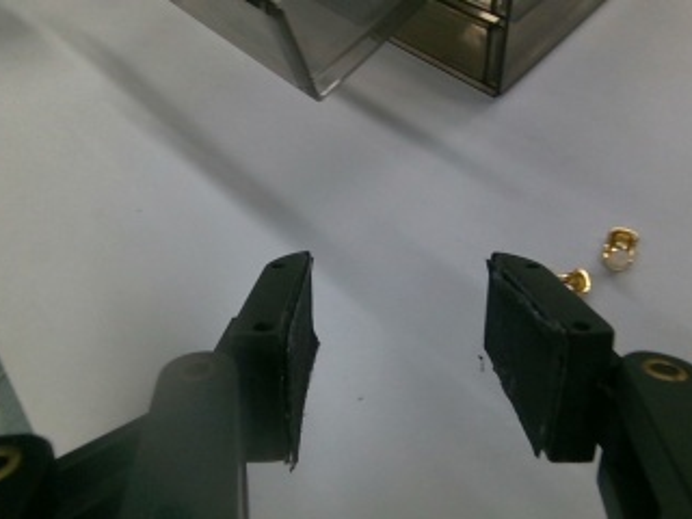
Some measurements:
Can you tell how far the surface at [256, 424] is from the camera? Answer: About 0.076 m
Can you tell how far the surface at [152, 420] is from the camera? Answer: About 0.059 m
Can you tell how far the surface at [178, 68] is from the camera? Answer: About 0.253 m
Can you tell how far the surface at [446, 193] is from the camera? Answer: About 0.185 m
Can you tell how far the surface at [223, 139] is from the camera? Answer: About 0.222 m
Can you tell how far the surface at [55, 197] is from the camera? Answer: About 0.227 m
